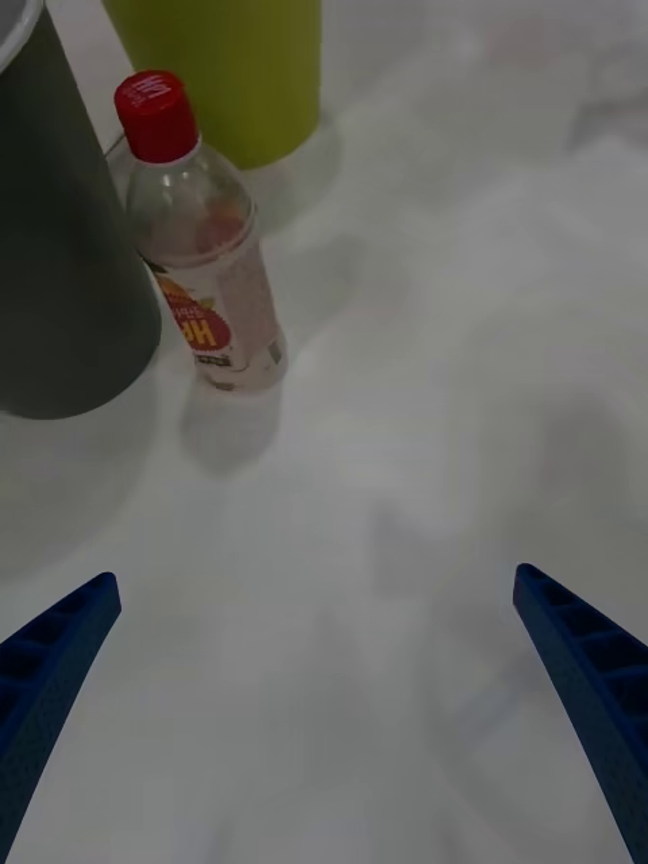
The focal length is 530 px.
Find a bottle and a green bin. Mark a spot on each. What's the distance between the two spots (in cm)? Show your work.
Bottle: at (204, 243), depth ≈ 26.1 cm
Green bin: at (230, 66), depth ≈ 40.2 cm
Gap in the image plane ≈ 18.7 cm
Depth gap = 40.2 − 26.1 = 14.1 cm
Total distance = √(gap in the image plane² + depth gap²) = √(18.7² + 14.1²) = 23.4 cm
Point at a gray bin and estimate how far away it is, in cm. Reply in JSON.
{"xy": [56, 258], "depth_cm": 27.9}
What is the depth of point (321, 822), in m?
0.289
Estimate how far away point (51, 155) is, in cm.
24.7
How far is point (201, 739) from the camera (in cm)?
30.8
